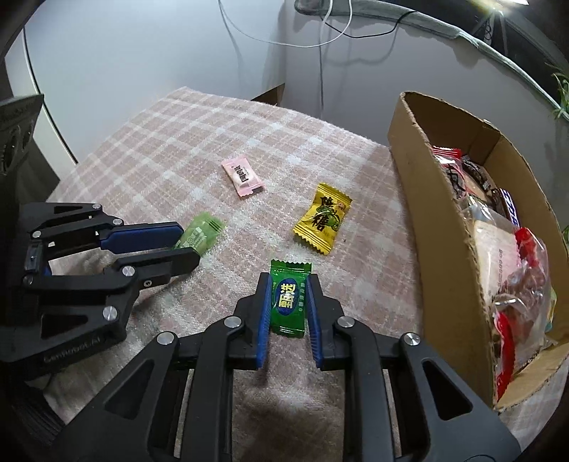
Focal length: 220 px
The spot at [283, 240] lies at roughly 148 millimeters from the camera.
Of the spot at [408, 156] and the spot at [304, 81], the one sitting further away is the spot at [304, 81].
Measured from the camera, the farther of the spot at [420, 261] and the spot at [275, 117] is the spot at [275, 117].
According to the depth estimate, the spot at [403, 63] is 375 millimeters from the camera.
